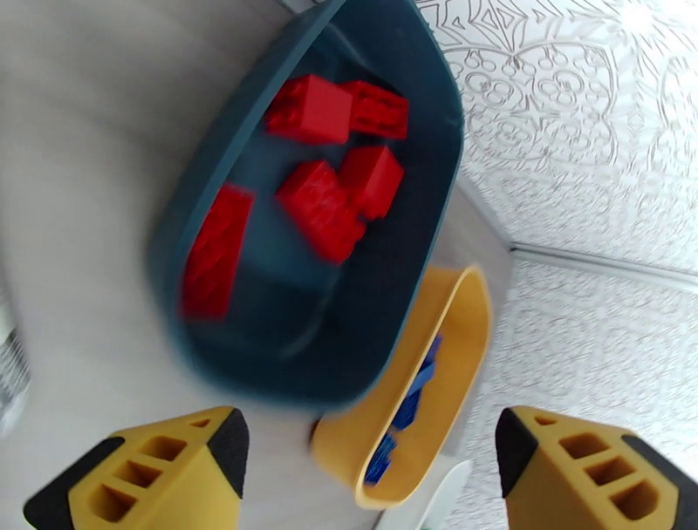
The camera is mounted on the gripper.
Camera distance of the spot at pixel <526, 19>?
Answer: About 18.6 cm
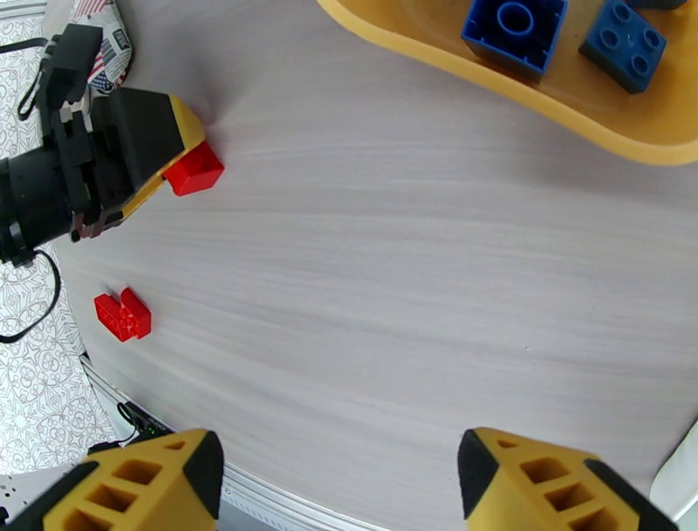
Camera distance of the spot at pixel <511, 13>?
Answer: About 9.3 cm
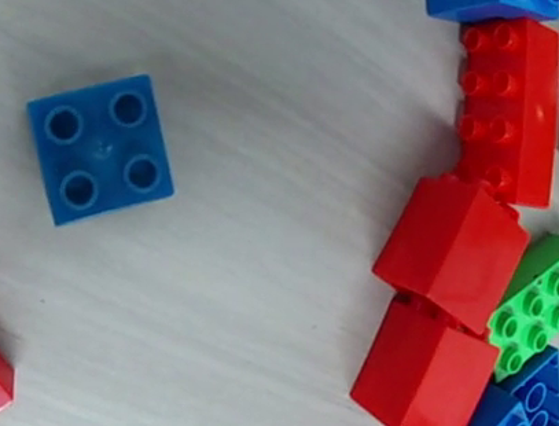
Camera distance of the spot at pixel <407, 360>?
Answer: About 18.5 cm
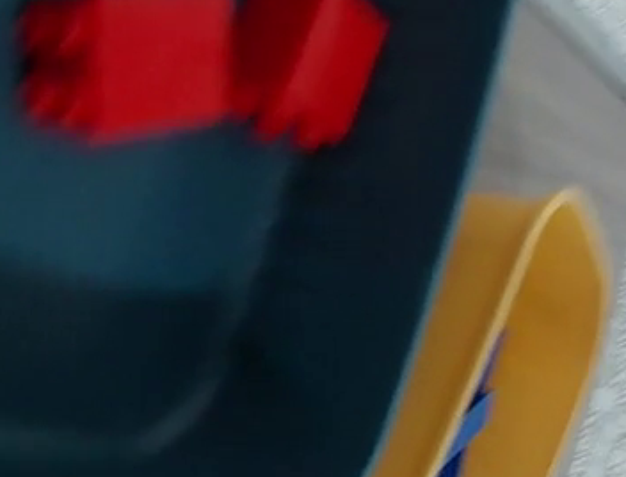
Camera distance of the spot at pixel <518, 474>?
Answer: About 38.3 cm
